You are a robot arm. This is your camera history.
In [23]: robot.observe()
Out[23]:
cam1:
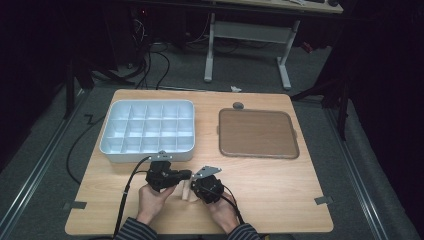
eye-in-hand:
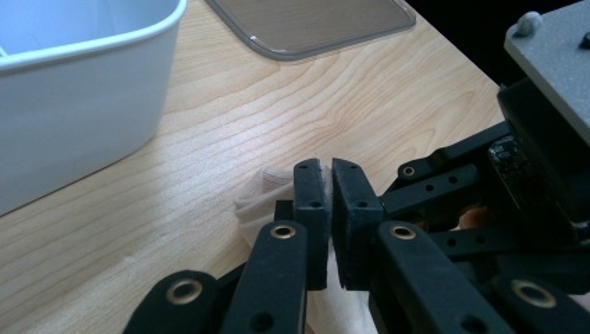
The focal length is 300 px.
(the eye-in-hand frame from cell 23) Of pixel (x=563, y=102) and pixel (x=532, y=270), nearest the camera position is pixel (x=563, y=102).
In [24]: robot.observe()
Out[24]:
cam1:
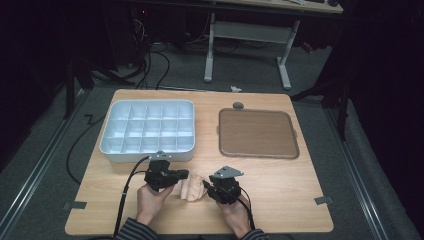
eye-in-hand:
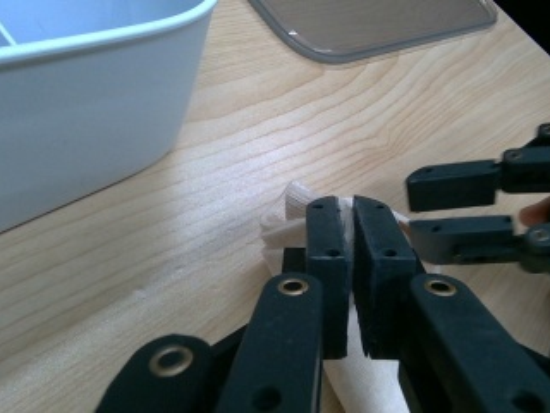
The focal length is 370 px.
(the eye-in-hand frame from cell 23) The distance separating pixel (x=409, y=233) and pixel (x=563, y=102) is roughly 6 cm.
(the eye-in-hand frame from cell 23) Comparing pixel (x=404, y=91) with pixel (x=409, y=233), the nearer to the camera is pixel (x=409, y=233).
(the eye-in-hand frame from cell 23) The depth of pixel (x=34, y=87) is 8 cm.
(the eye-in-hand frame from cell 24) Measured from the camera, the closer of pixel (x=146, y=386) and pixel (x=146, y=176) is pixel (x=146, y=386).
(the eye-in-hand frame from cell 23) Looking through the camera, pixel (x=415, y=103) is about 31 cm away.
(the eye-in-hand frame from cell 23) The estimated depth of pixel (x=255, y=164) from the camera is 18 cm.
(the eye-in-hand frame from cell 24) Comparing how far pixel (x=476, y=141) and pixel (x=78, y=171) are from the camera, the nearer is pixel (x=78, y=171).
